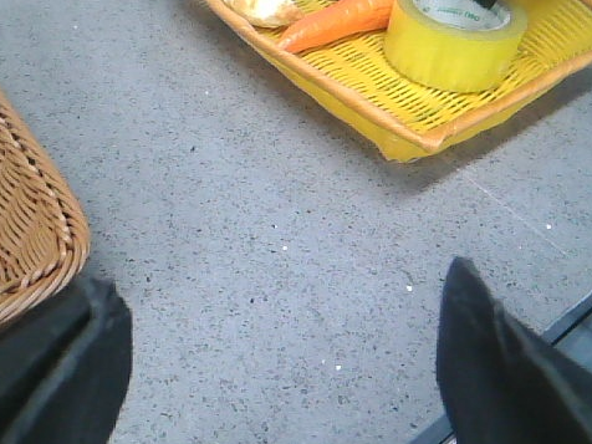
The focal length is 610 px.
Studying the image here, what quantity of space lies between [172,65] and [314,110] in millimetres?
127

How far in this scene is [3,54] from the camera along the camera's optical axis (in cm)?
49.4

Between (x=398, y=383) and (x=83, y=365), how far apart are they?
0.857 ft

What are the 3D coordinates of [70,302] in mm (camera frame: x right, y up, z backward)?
(-36, -13, -97)

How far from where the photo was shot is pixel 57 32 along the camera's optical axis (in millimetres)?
521

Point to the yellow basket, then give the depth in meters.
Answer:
(399, 132), 0.384 meters

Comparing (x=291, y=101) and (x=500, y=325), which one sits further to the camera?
(x=291, y=101)

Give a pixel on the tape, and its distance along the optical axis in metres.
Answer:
(457,32), 0.464 metres

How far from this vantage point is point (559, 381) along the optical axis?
0.08 m

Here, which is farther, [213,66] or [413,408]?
[213,66]

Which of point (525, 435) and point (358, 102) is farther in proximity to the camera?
point (358, 102)

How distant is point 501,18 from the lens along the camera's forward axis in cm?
50.0

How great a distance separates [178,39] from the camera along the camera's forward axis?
530mm

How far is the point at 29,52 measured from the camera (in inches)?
19.61

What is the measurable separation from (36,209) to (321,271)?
0.16 meters

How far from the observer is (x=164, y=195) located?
1.326 feet

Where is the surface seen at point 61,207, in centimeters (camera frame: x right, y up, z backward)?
(-11.5, 0.8, -30.3)

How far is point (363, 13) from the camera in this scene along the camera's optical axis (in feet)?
1.72

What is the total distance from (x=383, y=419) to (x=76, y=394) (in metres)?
0.25
